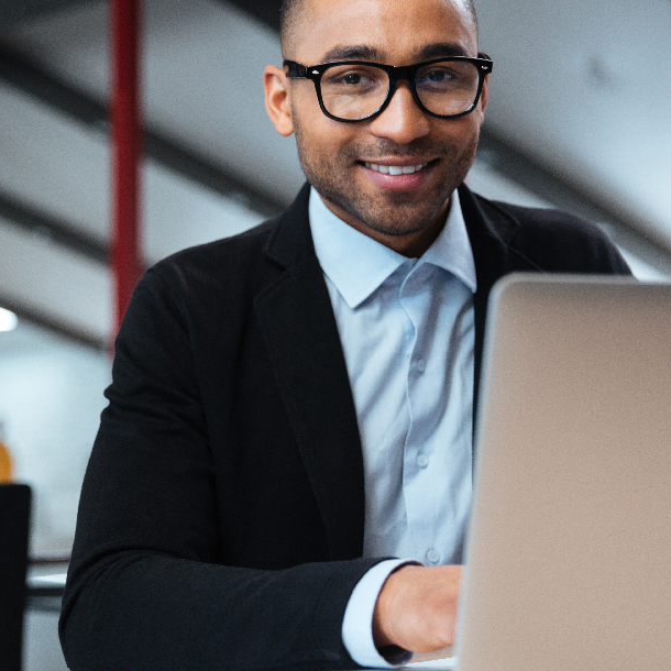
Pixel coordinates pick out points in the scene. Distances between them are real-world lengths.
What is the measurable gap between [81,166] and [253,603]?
6734 millimetres

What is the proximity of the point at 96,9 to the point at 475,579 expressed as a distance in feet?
19.2

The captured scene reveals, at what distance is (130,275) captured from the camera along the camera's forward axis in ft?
17.7

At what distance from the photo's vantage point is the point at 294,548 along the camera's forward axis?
1.15 meters

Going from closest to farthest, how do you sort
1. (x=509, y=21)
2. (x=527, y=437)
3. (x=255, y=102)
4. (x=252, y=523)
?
(x=527, y=437) < (x=252, y=523) < (x=509, y=21) < (x=255, y=102)

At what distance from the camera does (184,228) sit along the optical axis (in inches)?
298

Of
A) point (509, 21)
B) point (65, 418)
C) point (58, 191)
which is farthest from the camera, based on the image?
point (65, 418)

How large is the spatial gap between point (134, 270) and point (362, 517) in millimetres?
4443

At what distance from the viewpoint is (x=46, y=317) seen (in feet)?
29.4

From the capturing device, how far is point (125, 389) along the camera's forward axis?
1135 millimetres

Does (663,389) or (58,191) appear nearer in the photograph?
(663,389)

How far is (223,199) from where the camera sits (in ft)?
23.6

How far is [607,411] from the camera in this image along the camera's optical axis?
1.89 ft

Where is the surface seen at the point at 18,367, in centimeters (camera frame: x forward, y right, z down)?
(934, -257, 26)

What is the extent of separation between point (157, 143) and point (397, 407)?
238 inches

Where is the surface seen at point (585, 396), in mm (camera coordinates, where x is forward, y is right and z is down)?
(570, 124, 30)

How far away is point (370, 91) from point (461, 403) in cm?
34

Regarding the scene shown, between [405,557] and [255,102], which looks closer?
[405,557]

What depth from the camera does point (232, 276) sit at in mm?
1251

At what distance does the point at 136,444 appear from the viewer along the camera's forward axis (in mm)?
1065

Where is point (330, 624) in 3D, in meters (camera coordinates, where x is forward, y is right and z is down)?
(0.78, 0.00, 0.19)

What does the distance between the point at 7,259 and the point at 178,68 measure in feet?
9.35
